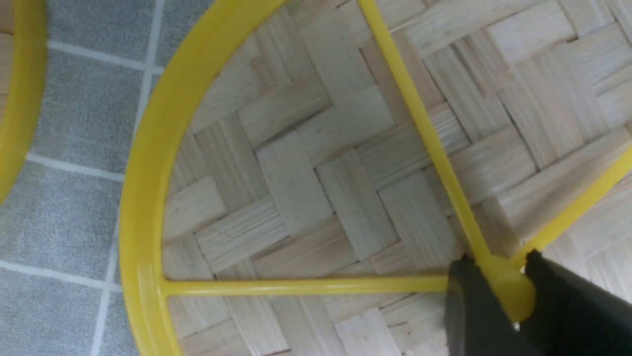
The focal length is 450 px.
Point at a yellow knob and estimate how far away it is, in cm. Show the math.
Position in the image: (511, 291)
Edge pixels: (494, 256), (529, 315)
Size in the image = √((529 - 494)² + (315 - 256)²) = 69 px
Actual size ≈ 1.6 cm
Depth = focal length · actual size / size in the image = 450 · 1.6 / 69 = 10.4 cm
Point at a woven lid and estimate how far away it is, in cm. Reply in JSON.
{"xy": [305, 182], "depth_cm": 13.9}
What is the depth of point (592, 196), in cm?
13.0
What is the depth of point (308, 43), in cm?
13.8
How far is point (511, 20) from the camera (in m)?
0.132
